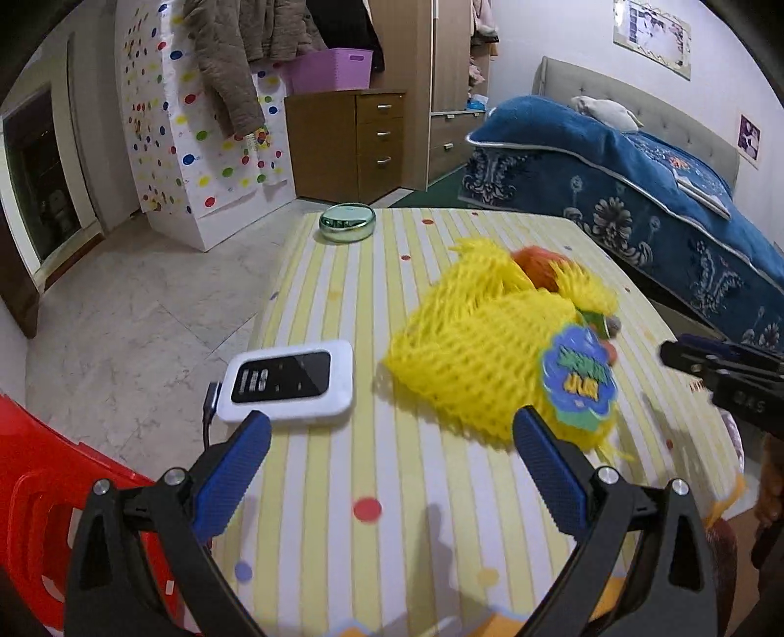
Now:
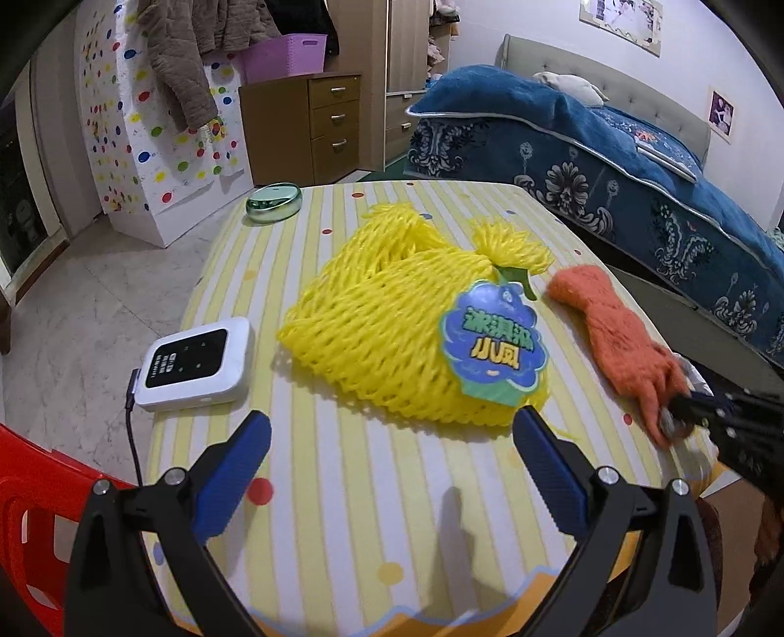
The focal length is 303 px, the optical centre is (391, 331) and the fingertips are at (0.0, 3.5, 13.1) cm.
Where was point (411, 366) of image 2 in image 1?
[514, 396]
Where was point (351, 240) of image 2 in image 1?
[450, 273]
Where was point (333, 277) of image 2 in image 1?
[437, 308]
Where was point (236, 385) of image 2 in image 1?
[346, 409]
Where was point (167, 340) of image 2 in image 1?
[255, 357]
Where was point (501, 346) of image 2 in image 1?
[585, 381]
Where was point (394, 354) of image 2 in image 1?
[500, 385]
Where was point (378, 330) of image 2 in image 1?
[487, 363]
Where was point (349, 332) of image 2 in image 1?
[461, 363]
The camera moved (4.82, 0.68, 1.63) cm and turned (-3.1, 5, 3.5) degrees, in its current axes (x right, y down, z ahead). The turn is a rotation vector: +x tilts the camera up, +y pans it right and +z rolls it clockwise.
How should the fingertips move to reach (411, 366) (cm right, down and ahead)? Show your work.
In image 1: (514, 396)
Lens distortion: too large to triangulate
Estimated depth: about 15.2 cm
Right of the camera = (x - centre x) * depth / focal length = (411 - 391) * 15.2 / 303 = 1.0 cm
Down from the camera = (y - centre y) * depth / focal length = (366 - 331) * 15.2 / 303 = 1.8 cm
From the fingertips = (right, down, depth) - fingertips = (1.0, 1.8, 15.2) - (0.0, 3.5, 13.1) = (1.0, -1.7, 2.1) cm
Is that point where the fingertips would close? no
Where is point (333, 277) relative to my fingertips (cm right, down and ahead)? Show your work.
In image 1: (437, 308)
Lens distortion: small
Corrected for the turn = (437, 308) rotated by (3.1, -5, -3.5) degrees = (408, 290)
Disparity in x = 408 - 333 = 75 px
Pixels from centre = 408 - 391 = 17 px
Depth = (focal length * move right - pixels from centre * move ahead) / disparity = (303 * 4.82 - 17 * 1.63) / 75 = (1460.46 - 27.71) / 75 = 1432.75 / 75 = 19.1 cm
Right of the camera = (x - centre x) * depth / focal length = (333 - 391) * 19.1 / 303 = -3.7 cm
Down from the camera = (y - centre y) * depth / focal length = (277 - 331) * 19.1 / 303 = -3.4 cm
From the fingertips = (right, down, depth) - fingertips = (-3.7, -3.4, 19.1) - (0.0, 3.5, 13.1) = (-3.7, -6.9, 6.0) cm
Is that point where the fingertips would close? no
